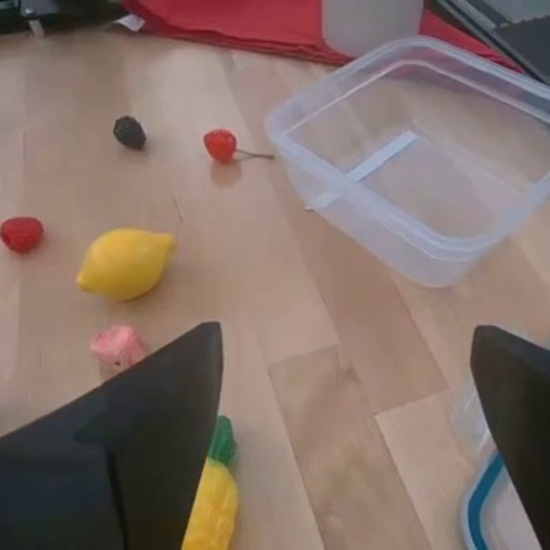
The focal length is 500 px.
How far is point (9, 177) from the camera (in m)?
0.399
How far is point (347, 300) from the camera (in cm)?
31.9
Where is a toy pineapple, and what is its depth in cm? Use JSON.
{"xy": [216, 501], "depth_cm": 21.2}
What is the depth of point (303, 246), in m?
0.347
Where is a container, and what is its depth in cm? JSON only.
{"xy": [364, 23], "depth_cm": 46.1}
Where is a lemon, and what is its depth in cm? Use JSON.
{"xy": [127, 257], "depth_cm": 29.8}
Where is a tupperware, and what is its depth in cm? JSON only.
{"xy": [430, 142], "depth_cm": 41.2}
